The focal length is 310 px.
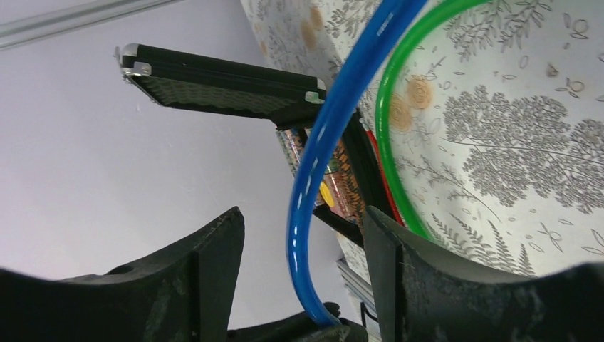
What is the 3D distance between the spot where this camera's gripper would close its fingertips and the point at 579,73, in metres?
0.15

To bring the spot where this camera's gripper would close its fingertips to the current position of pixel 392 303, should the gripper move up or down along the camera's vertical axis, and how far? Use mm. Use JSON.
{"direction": "down", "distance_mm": 23}

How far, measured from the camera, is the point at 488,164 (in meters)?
0.23

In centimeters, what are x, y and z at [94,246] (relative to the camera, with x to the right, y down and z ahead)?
(-44.4, 15.1, 64.4)

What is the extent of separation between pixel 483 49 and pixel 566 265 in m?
0.15

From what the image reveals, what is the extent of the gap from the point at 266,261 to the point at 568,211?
65.6cm

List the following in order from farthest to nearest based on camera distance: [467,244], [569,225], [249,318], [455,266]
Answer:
[249,318], [467,244], [569,225], [455,266]

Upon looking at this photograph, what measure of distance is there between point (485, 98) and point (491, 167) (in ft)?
0.17

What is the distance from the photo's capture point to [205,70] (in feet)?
0.99

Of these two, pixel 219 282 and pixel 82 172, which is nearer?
pixel 219 282

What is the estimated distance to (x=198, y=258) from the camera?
85 mm

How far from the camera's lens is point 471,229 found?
10.73 inches

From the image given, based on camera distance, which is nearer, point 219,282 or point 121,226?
point 219,282

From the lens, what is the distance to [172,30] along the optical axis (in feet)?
2.14

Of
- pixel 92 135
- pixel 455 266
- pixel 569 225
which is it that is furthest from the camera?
pixel 92 135

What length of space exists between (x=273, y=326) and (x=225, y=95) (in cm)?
33.6

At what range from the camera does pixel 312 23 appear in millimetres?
380

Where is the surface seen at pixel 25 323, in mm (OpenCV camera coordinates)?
(-34, 18, 37)

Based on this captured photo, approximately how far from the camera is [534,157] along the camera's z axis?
190 millimetres

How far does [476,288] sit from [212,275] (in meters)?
0.07

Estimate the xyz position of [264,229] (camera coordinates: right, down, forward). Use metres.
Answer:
(-0.098, 0.133, 0.750)

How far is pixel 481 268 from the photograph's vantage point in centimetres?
7.5

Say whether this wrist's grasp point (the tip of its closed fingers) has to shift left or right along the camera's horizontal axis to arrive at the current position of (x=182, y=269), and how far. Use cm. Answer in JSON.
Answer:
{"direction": "left", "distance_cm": 3.0}

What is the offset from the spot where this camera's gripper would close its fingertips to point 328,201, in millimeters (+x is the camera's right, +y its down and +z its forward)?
(42, 29, 392)

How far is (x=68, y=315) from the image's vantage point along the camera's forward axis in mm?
44

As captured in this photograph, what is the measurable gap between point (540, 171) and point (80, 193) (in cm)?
75.3

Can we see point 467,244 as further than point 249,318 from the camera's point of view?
No
